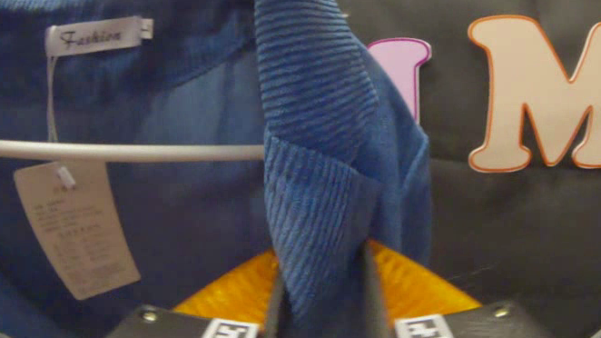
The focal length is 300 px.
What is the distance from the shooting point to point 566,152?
1.106ft

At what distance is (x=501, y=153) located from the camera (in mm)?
402

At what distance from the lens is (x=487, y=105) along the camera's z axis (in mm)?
391

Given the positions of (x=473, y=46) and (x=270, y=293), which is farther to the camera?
(x=473, y=46)

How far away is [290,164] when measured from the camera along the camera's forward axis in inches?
4.09

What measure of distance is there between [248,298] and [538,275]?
2.071ft

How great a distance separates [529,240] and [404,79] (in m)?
0.43

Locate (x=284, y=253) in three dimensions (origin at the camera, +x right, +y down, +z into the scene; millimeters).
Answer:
(-7, 39, 114)

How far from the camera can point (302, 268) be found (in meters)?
0.11

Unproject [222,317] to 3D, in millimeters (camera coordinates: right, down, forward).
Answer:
(-27, 58, 84)

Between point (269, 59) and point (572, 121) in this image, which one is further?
point (572, 121)

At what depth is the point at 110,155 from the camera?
0.09m

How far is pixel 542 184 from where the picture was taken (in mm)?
377

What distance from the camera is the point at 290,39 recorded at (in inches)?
3.56

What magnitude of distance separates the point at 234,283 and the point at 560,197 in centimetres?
54.7

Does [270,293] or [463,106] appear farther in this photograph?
[463,106]

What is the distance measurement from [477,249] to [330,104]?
21.21 inches
